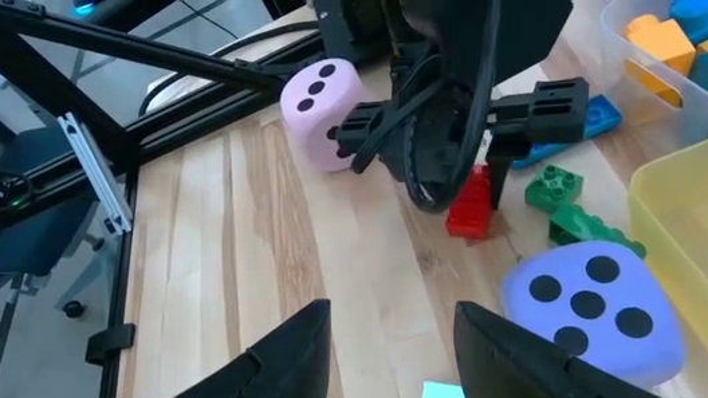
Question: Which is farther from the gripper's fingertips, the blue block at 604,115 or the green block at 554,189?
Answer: the blue block

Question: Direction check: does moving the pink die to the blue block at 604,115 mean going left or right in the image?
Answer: right

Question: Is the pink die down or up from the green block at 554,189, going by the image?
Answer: up

